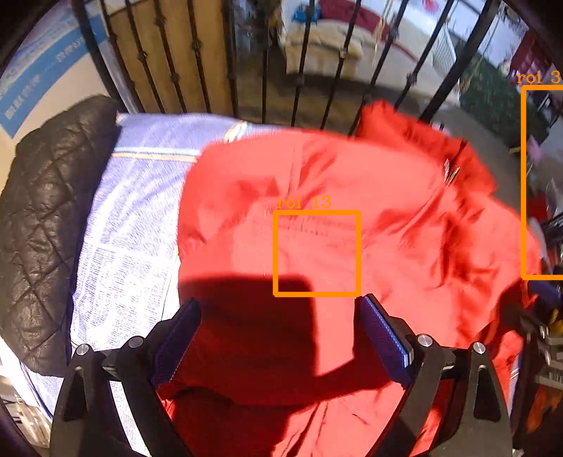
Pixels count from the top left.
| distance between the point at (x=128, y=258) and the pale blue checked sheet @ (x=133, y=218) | 5.7 cm |
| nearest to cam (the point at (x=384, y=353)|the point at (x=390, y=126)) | the point at (x=384, y=353) |
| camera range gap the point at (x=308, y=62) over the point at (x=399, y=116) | 54.9 cm |
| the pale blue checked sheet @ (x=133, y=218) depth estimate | 24.7 cm |
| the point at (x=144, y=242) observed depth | 23.6 cm |
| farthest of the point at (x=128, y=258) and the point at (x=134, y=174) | the point at (x=134, y=174) |
